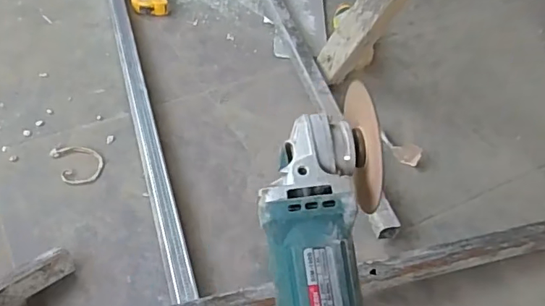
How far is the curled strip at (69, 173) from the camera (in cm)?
79.3
